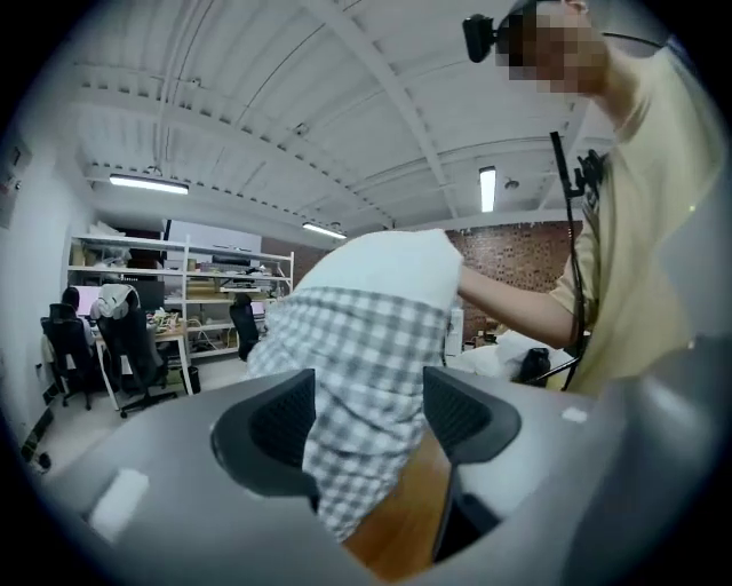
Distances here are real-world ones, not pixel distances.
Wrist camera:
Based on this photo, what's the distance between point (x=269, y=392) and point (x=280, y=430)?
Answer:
A straight line from point (x=269, y=392) to point (x=280, y=430) would be 0.022m long.
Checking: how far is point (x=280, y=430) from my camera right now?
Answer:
Point (x=280, y=430) appears at a camera distance of 0.061m.
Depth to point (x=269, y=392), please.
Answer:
In camera coordinates, point (x=269, y=392) has a depth of 0.060m.
